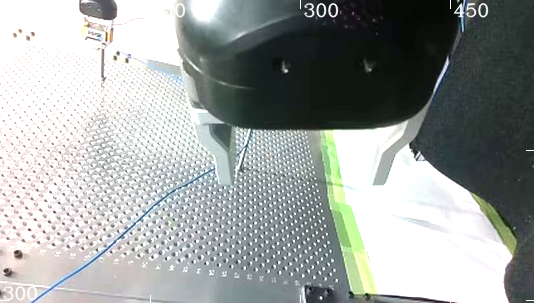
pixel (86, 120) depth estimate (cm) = 78.6
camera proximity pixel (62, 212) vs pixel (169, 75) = pixel (62, 212)
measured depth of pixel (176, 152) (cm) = 78.7
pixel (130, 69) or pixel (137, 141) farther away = pixel (130, 69)
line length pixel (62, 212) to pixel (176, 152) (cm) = 25.0
